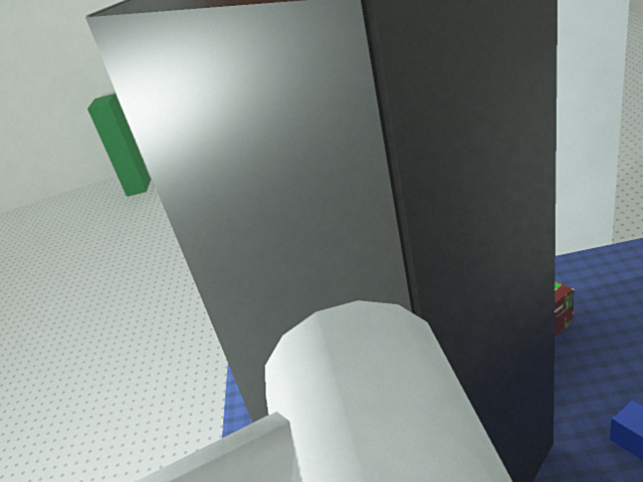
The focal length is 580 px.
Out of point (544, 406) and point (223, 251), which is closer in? Point (223, 251), by the look of it.
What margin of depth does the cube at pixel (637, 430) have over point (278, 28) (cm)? The cube at pixel (637, 430) is 36.8 cm farther back.
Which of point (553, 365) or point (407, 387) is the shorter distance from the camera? Point (407, 387), I think.
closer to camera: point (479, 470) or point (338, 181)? Point (479, 470) is closest.
